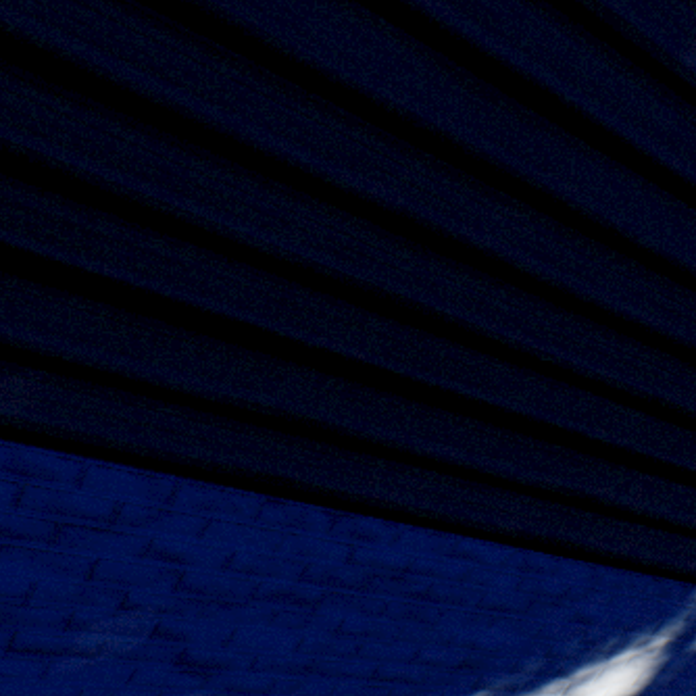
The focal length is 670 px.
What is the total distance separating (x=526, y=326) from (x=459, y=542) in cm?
64

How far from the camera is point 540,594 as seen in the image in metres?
1.94

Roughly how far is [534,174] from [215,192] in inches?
24.1

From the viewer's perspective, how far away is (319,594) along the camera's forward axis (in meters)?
1.75

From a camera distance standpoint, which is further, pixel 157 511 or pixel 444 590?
pixel 444 590

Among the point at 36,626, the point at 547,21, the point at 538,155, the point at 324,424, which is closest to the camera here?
the point at 547,21

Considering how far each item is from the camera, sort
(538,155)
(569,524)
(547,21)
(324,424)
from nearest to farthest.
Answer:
(547,21), (538,155), (324,424), (569,524)

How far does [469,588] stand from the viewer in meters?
1.86

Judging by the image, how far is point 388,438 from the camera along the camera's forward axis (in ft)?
5.08

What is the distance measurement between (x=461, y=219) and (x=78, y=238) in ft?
2.27

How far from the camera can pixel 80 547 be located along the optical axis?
1.54m

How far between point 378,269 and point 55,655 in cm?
116

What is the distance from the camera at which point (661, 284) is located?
1.47m

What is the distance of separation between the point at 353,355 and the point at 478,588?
2.85 ft

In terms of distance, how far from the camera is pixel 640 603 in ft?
6.77

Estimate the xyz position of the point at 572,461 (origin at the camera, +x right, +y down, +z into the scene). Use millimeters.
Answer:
(595, 296, 1697)

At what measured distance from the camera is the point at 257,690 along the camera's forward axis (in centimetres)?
188

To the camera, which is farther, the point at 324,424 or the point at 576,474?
the point at 576,474

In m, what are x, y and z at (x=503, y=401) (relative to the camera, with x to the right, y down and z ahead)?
(0.38, 0.12, 1.56)

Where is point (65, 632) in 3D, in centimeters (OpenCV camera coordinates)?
(-61, 63, 165)

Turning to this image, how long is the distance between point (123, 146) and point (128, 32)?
0.18m

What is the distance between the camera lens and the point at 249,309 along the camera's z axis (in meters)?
1.33

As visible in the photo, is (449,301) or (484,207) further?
(449,301)
